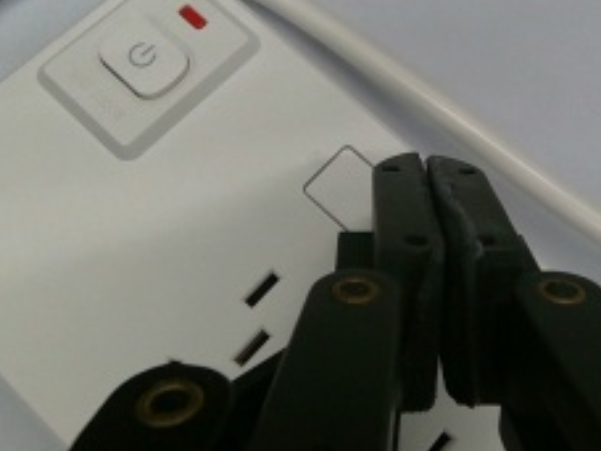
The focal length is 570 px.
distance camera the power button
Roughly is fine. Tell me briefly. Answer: Roughly 118 millimeters from the viewpoint.
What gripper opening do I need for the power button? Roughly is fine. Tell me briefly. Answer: Around 12 millimeters, I'd say.
